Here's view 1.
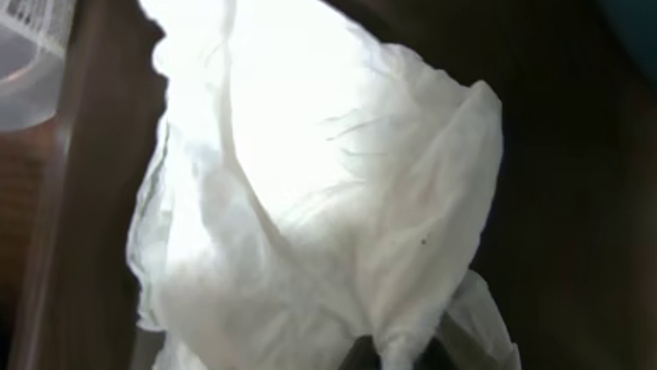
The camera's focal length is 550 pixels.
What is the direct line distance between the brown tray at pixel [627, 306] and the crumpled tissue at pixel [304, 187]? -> 0.071 meters.
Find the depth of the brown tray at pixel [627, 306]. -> 0.108 meters.
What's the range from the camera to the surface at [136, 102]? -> 0.117 meters.
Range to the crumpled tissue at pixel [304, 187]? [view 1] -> 0.102 meters.
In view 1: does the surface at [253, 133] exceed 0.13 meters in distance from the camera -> No.
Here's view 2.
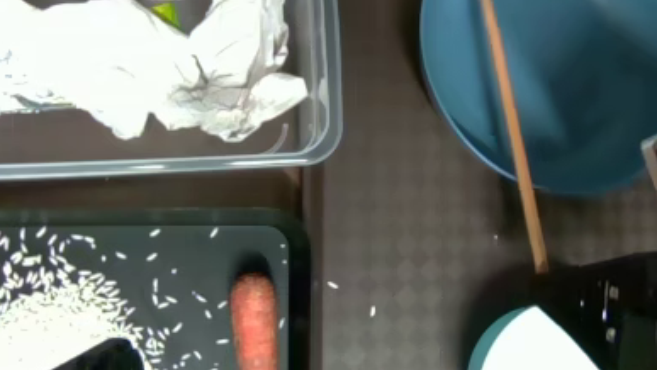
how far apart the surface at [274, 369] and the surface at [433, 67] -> 0.223 meters.
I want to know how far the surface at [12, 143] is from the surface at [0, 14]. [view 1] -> 0.043 meters.
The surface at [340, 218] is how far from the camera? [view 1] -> 0.100 meters.
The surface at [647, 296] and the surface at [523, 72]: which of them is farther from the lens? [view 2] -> The surface at [523, 72].
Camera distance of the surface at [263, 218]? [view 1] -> 0.101 meters.
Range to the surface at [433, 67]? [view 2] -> 0.379 meters.
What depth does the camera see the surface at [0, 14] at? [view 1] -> 0.086 meters.
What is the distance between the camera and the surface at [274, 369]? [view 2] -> 0.334 meters.
